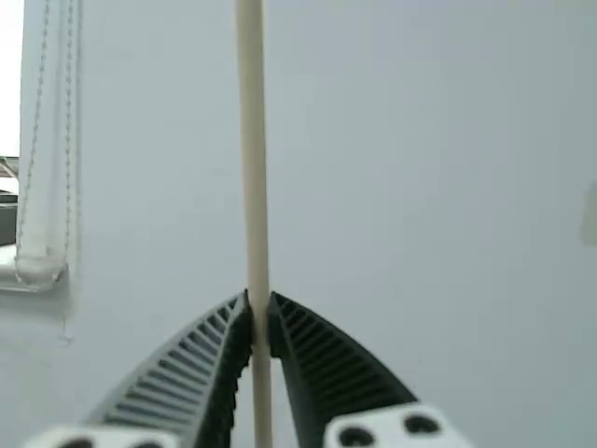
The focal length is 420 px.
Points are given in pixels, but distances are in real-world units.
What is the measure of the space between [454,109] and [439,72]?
3.3cm

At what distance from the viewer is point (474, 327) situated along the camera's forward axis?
39.8 cm

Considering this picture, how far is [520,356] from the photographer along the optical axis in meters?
0.400

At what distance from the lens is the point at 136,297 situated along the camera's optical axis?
0.418 m

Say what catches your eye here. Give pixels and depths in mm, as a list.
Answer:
- pale wall (420,140): 361 mm

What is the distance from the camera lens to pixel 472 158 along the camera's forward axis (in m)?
0.361

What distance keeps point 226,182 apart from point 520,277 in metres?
0.278

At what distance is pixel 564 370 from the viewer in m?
0.400

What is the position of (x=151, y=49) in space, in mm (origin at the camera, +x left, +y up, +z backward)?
(118, 146, -359)

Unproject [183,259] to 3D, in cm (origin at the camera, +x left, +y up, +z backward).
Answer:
(10.3, -3.4, -40.4)

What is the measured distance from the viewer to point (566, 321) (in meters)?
0.388

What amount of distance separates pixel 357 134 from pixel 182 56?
162 millimetres

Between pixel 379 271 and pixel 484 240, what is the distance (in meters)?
0.096

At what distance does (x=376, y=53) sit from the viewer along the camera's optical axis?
0.344 meters

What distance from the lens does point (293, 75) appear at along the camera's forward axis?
0.353 metres
